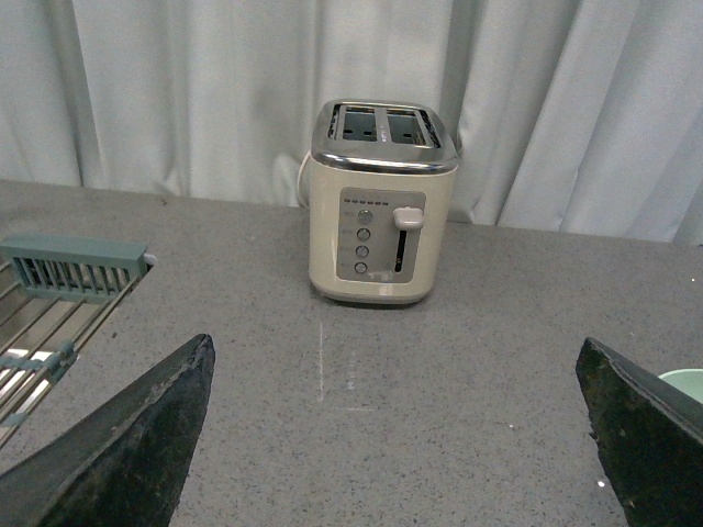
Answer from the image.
[request] In gripper-forward terms, how far away is the green bowl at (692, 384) from the tips?
(A) 4 cm
(B) 6 cm
(C) 11 cm
(D) 19 cm
[reply] D
[request] The green bowl sits on which side of the fingers, left or right?
(A) right
(B) left
[reply] A
[request] In the camera on the hand, the green bowl is how much up or down from the gripper center line?
(A) down: 21 cm
(B) up: 21 cm
[reply] A
